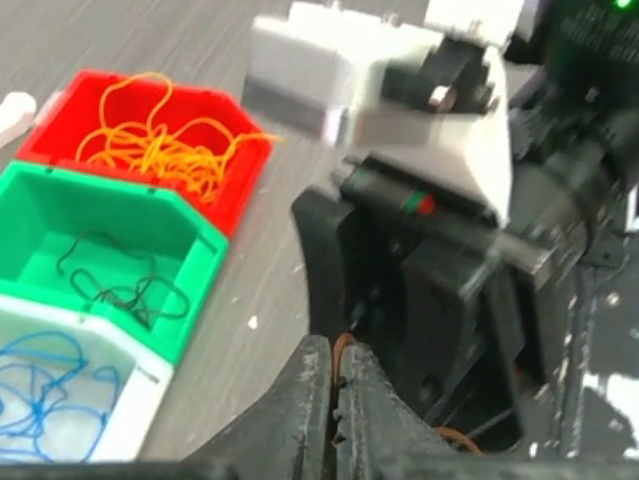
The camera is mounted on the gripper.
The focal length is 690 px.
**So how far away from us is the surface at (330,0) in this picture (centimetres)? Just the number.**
84.3

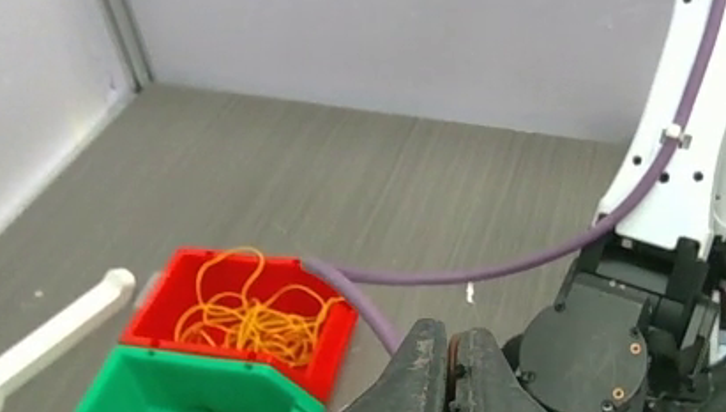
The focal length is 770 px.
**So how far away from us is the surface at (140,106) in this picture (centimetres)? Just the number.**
110.1

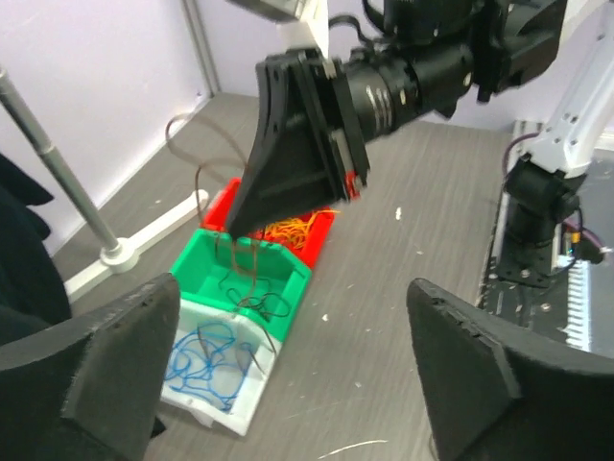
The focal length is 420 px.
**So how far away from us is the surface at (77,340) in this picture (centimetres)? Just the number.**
8.4

